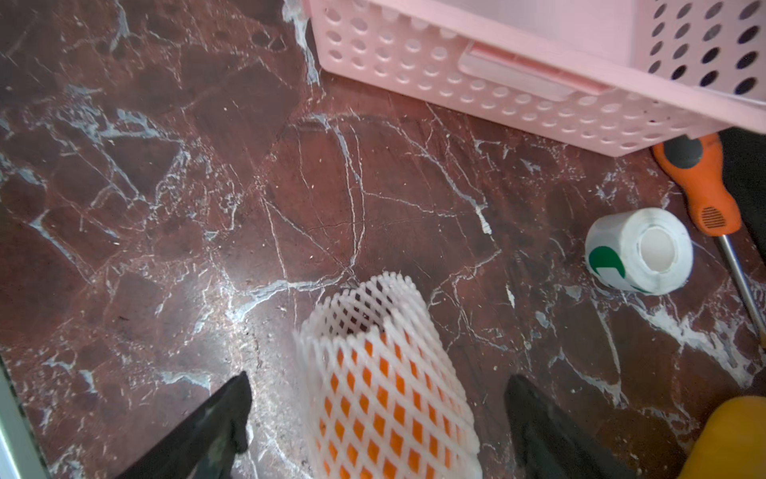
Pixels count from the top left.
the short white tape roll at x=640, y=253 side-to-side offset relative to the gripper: 6.8 inches right.
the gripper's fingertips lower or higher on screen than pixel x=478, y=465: Higher.
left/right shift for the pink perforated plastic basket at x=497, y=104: 3.0 inches right.
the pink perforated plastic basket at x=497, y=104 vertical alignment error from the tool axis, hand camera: 3.2 inches up.
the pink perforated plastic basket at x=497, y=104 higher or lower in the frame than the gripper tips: Higher.
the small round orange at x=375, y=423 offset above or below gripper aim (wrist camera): 0.8 inches down.
